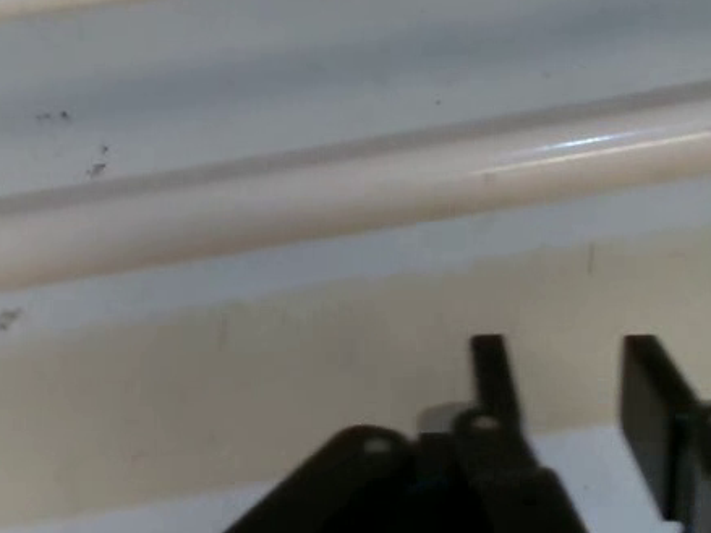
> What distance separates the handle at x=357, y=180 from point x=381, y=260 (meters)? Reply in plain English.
Best guess: 0.137 m.
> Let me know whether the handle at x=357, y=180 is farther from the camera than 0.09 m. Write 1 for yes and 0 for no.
1
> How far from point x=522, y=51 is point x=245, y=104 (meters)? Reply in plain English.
0.104 m
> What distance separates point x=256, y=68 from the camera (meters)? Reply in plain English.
About 0.368 m.
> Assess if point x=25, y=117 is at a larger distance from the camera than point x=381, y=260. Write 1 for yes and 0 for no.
1
